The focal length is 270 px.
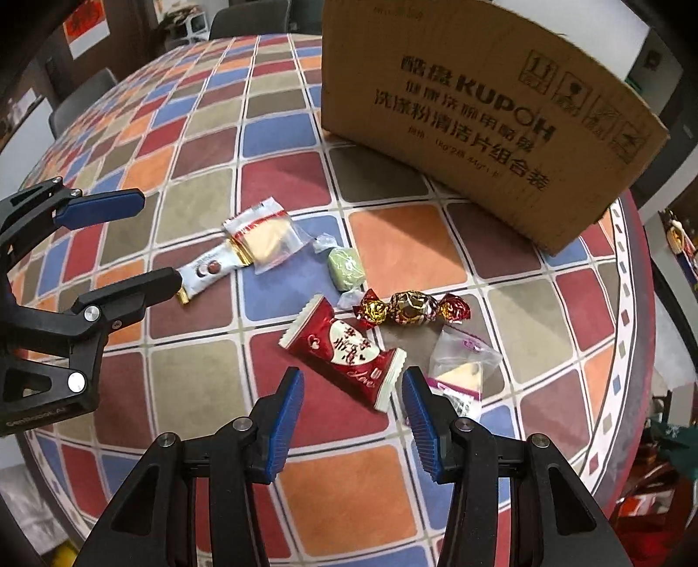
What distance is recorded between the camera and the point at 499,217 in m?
0.181

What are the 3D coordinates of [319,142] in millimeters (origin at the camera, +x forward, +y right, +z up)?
(209, -30, 141)

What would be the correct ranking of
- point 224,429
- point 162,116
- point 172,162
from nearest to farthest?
point 224,429 → point 172,162 → point 162,116

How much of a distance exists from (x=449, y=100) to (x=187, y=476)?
22.3 cm

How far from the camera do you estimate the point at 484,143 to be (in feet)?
0.451

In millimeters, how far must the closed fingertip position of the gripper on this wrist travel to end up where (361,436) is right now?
37

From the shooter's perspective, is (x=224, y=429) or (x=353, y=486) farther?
(x=353, y=486)

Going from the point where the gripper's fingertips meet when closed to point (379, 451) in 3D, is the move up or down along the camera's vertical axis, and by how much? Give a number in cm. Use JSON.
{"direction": "down", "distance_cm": 4.5}

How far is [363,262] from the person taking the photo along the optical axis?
0.168 m

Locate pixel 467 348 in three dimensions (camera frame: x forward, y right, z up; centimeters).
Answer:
(14.3, 6.5, -2.7)

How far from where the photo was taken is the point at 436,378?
0.449 ft

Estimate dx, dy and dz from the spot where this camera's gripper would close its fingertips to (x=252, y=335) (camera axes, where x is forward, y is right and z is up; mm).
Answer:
(19, -59, 16)

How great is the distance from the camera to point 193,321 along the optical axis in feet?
0.488

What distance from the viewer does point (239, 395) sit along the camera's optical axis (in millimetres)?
135

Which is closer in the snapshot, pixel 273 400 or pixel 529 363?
pixel 273 400

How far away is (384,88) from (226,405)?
0.225 meters

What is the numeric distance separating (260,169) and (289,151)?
0.103 ft

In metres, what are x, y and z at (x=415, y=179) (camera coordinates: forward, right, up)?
(0.197, 0.050, 0.097)

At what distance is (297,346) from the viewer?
0.445ft

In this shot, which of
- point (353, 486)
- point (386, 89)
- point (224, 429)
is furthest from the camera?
point (386, 89)

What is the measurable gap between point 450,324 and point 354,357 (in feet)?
0.216

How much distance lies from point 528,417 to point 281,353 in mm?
161

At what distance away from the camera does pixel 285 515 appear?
0.367 ft

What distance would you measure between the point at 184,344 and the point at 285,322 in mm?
69

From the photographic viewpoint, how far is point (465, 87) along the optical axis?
0.111 m

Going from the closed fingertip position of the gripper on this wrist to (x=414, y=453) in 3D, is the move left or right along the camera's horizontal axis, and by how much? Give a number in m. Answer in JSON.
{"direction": "right", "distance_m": 0.033}
